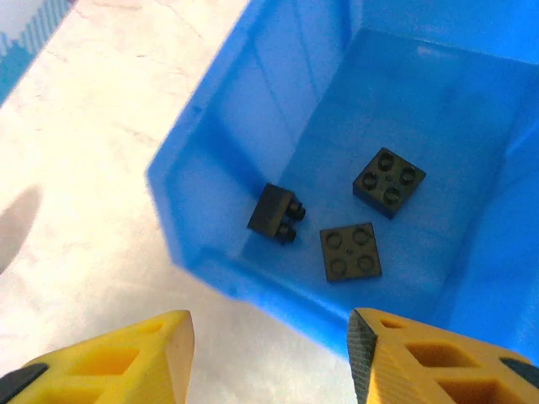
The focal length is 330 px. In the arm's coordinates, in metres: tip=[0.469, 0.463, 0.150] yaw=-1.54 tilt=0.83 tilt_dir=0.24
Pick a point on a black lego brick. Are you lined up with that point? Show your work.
Black lego brick: at (388, 181)
Going straight down, the gripper lands at: (304, 326)
Error right in the picture ≈ 0.052 m
Error up in the picture ≈ 0.084 m
Picture right, in the arm's axes = (cos(yaw), sin(yaw)) = (cos(-1.54), sin(-1.54)) = (0.031, -1.000)
Picture up, in the arm's axes = (-sin(yaw), cos(yaw)) = (1.000, 0.031)
Move = error right × picture right + error up × picture up = 0.052 × (0.031, -1.000) + 0.084 × (1.000, 0.031) = (0.086, -0.049) m
Target = tip + move = (0.469, 0.463) + (0.086, -0.049) = (0.555, 0.414) m
Distance to move = √(0.086² + (-0.049)²) = 0.099 m
Lined up (within 0.02 m)? 0.099 ≥ 0.02, so no
